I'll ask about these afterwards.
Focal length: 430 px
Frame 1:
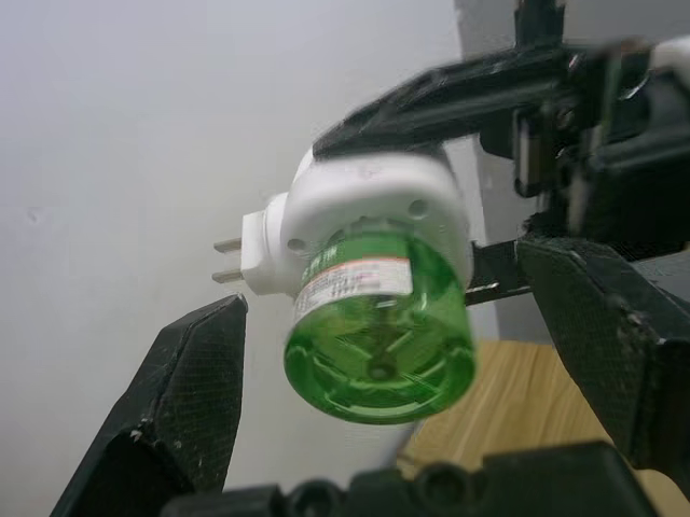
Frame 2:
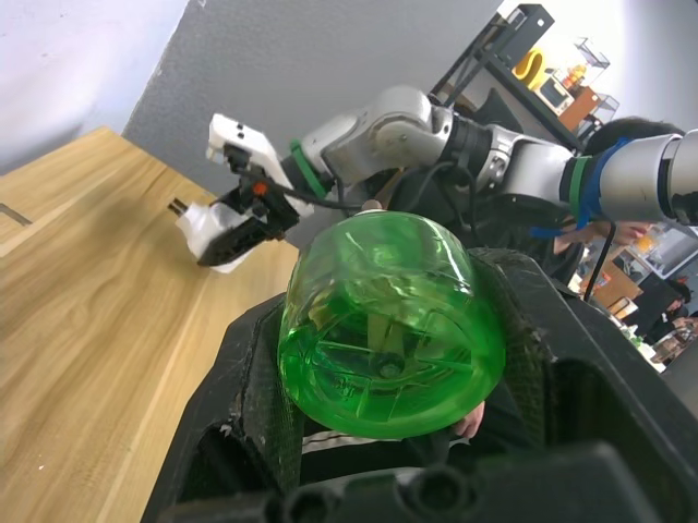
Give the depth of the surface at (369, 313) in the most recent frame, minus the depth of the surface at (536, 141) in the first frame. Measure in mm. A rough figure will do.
-42
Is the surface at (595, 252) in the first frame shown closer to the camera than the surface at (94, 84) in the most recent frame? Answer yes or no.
Yes.
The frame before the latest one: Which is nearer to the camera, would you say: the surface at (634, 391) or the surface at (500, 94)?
surface at (634, 391)
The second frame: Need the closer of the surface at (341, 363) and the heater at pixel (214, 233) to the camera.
surface at (341, 363)
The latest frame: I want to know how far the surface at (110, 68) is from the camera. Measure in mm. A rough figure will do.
546
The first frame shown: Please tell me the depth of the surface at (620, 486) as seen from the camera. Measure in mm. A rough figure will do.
50
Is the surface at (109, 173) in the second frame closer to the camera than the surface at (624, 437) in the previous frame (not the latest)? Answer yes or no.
No.
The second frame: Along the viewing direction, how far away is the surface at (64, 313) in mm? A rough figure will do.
306
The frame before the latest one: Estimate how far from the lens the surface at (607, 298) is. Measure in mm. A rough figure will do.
70
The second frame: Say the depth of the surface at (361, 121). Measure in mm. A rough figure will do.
372
